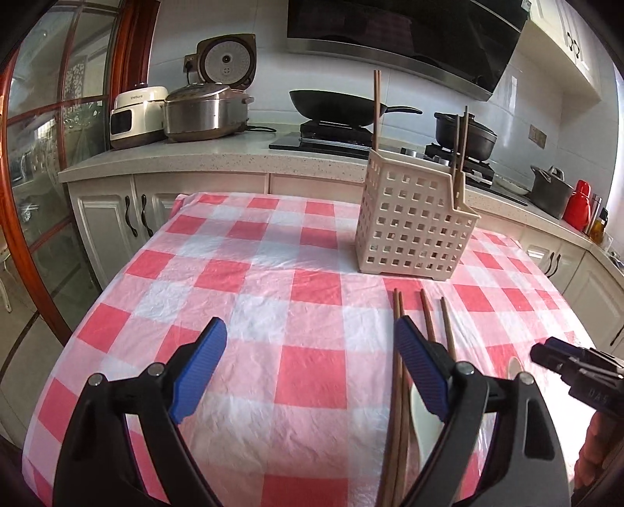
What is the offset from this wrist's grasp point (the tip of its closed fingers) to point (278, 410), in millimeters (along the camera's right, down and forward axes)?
(-24, 80, 21)

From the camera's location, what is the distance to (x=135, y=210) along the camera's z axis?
528mm

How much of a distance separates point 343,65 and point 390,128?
13.76 inches

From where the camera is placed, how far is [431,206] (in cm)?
24.5

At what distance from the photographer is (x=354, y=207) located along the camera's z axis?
0.49 meters

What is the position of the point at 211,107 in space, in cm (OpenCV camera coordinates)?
(-29.4, -44.2, 57.2)

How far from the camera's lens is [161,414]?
0.05 meters

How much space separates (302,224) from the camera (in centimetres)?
40.3

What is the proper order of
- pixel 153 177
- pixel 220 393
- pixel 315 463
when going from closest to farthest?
pixel 315 463, pixel 220 393, pixel 153 177

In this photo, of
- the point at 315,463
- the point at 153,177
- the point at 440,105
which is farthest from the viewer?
the point at 440,105

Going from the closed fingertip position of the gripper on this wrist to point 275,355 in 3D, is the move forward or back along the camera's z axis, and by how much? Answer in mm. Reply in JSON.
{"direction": "forward", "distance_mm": 63}

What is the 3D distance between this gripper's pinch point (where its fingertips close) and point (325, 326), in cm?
10.3

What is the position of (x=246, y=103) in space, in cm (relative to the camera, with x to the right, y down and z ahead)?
(-22.3, -53.2, 69.2)

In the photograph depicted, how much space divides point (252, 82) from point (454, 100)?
894 mm

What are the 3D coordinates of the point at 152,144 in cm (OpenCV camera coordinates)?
(-54.4, -38.5, 63.1)

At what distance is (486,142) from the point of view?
558 millimetres

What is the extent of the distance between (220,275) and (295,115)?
88.6 centimetres

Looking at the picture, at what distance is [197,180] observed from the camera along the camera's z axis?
483mm

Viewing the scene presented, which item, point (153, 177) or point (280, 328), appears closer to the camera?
point (280, 328)

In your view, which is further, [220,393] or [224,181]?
[224,181]

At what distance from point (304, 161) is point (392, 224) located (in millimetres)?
258

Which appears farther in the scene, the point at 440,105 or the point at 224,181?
the point at 440,105

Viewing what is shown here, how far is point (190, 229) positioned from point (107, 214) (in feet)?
1.57

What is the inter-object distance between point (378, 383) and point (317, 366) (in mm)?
55

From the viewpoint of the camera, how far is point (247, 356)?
0.621 feet

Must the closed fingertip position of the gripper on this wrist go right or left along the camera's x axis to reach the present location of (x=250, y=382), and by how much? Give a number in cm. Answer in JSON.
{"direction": "left", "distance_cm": 4.8}

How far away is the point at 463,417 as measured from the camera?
0.05 m
